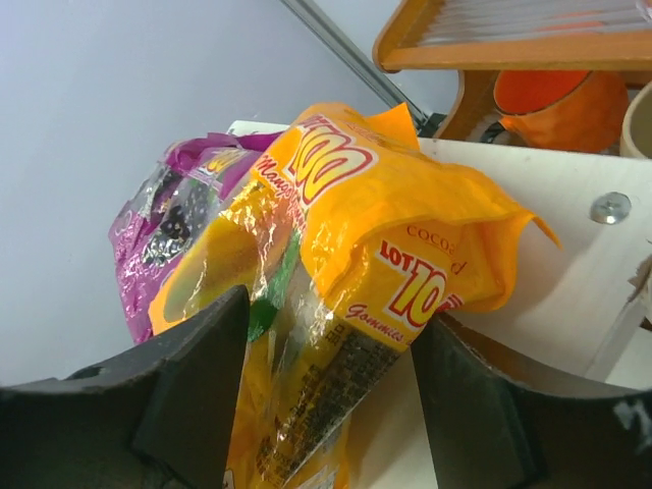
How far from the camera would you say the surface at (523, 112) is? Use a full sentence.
The distance from the camera to the surface at (523, 112) is 34.3 centimetres.
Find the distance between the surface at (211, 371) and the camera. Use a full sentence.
The range from the camera to the surface at (211, 371) is 10.2 centimetres.
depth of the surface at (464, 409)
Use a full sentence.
The surface at (464, 409) appears at a camera distance of 8.7 centimetres.
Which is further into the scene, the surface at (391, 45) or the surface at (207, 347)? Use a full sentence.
Between the surface at (391, 45) and the surface at (207, 347), the greater distance from the camera belongs to the surface at (391, 45).
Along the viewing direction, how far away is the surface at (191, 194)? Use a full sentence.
From where the picture was taken, the surface at (191, 194) is about 28.4 centimetres away.
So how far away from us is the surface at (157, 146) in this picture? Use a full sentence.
The camera is separated from the surface at (157, 146) by 67.1 centimetres.
